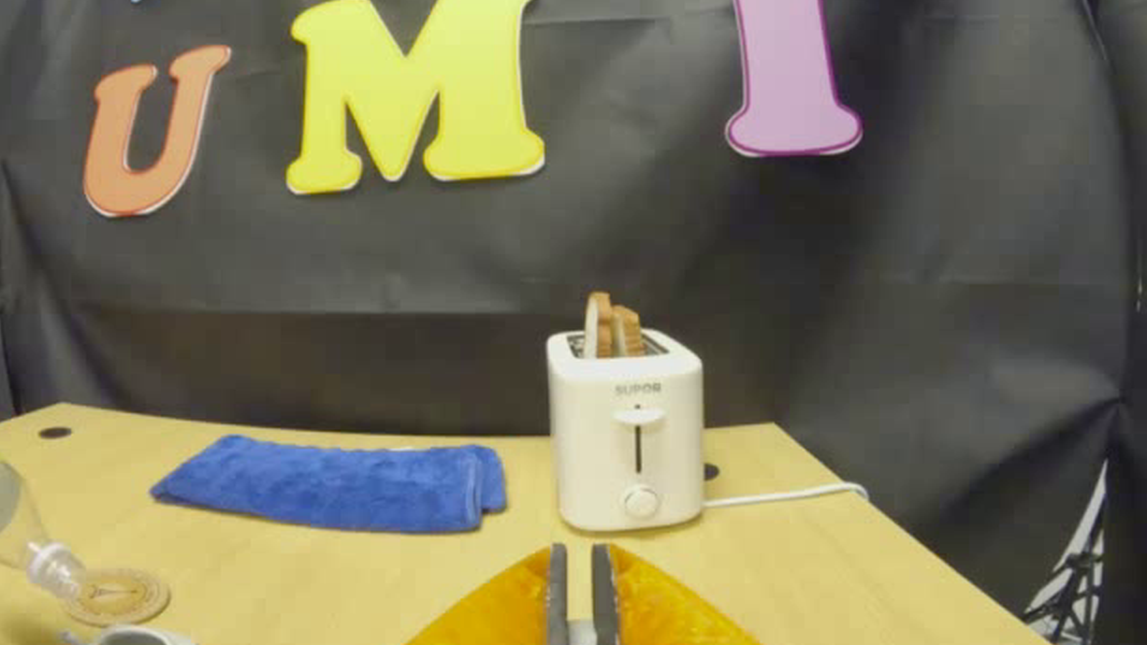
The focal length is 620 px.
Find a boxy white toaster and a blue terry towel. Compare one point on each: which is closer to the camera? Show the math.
Boxy white toaster: at (625, 402), depth ≈ 49.2 cm
Blue terry towel: at (319, 487), depth ≈ 58.4 cm
Depths: 49.2 < 58.4
Answer: boxy white toaster
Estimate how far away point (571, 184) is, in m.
0.713
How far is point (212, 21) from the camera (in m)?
0.777
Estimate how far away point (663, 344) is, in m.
0.601
